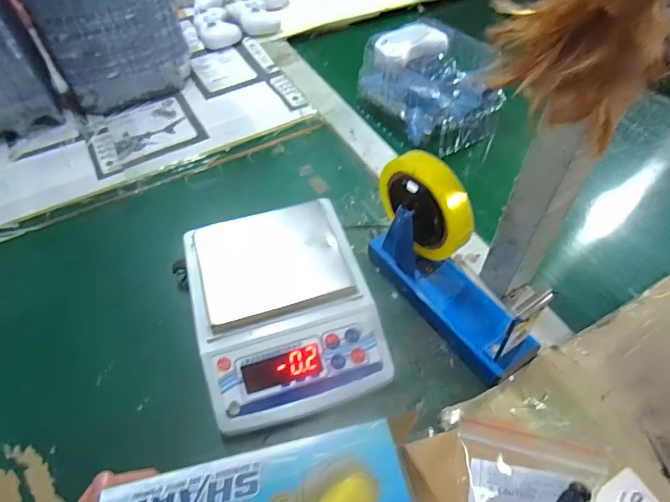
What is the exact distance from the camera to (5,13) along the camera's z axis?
599 mm

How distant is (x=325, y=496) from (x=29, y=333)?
386mm

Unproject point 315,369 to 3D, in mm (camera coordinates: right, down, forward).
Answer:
(-19, 113, 426)

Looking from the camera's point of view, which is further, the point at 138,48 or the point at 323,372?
the point at 138,48

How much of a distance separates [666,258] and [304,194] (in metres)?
0.458

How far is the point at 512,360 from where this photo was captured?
0.427m

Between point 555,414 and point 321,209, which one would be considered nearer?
point 555,414

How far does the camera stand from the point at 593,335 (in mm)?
469

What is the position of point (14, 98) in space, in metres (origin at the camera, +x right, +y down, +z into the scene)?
(-0.475, -0.226, 0.659)

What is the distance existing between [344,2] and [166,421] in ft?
2.835

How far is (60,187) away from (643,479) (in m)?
0.755

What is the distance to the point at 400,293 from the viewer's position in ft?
1.674

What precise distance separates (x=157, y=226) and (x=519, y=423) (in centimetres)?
47.6

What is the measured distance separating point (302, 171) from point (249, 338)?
0.298 meters

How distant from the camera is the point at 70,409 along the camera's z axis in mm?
439

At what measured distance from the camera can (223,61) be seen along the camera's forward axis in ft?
2.731

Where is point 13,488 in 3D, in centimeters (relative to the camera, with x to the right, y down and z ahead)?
(-29.0, 21.4, 40.0)

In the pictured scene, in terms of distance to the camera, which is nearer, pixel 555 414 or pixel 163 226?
pixel 555 414

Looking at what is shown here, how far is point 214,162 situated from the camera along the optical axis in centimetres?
66.2

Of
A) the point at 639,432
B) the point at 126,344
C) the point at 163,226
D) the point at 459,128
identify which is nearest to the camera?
the point at 639,432

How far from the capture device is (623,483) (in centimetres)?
37.9

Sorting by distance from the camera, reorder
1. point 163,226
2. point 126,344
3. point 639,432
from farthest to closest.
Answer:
point 163,226, point 126,344, point 639,432

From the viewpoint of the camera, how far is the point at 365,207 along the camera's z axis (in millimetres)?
599
